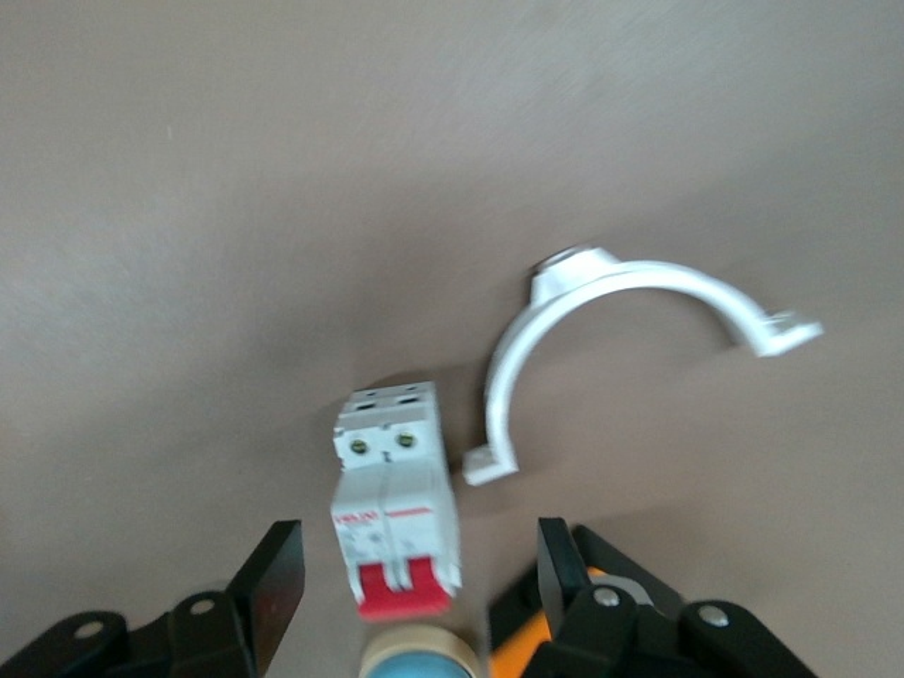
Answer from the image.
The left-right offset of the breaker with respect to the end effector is 1 centimetre to the left.
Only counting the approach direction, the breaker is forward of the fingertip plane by 2 centimetres.
